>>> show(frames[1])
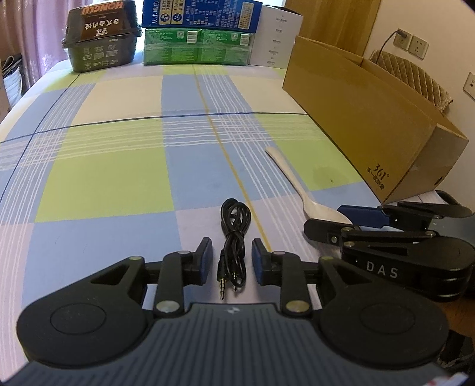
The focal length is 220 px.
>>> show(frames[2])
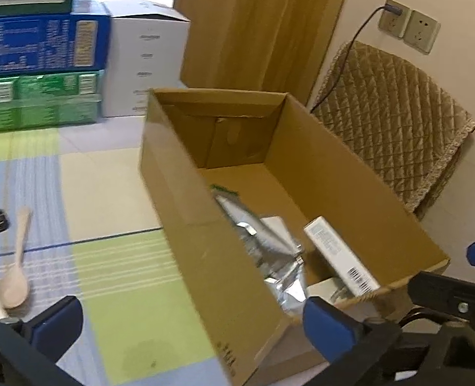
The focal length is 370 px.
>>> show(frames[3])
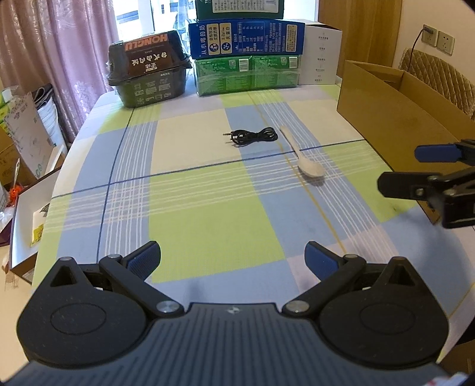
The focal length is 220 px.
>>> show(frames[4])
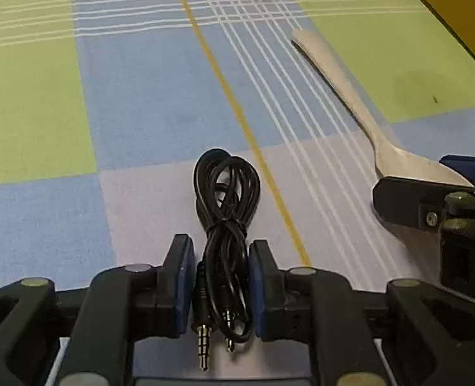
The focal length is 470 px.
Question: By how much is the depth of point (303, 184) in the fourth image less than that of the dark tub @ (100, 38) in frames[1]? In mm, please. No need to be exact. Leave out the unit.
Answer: 137

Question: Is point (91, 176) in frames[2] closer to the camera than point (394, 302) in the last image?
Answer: No

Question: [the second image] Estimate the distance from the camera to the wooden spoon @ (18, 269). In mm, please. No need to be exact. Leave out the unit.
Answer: 325

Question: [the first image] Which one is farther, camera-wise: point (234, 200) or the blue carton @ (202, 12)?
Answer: blue carton @ (202, 12)

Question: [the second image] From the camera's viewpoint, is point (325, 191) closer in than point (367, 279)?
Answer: No

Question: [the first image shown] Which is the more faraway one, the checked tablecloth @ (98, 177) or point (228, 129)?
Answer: point (228, 129)

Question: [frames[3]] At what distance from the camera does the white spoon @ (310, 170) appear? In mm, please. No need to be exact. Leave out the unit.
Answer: 319

